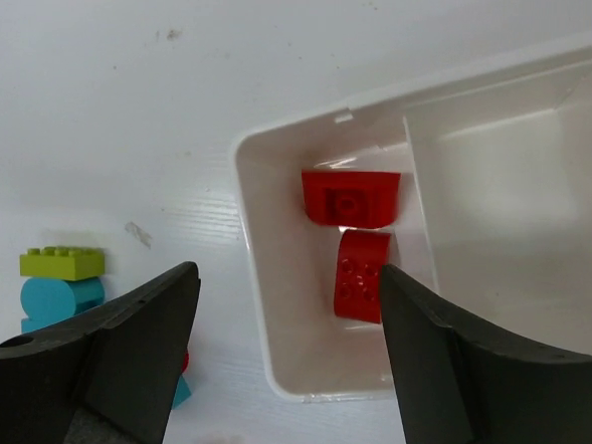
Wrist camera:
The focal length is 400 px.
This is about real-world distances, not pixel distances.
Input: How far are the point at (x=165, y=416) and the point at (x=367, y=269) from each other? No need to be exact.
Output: approx. 0.16 m
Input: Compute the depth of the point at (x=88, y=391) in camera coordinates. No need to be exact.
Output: approx. 0.08 m
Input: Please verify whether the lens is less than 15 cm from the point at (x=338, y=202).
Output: nope
